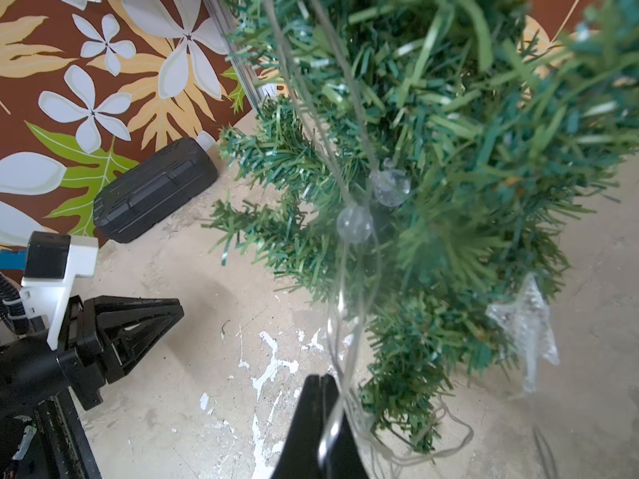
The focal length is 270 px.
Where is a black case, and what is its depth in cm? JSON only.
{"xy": [157, 187], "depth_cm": 53.1}
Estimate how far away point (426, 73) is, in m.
0.085
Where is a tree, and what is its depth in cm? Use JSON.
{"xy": [509, 128], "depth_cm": 7.4}
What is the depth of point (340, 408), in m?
0.077
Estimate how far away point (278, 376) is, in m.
0.320
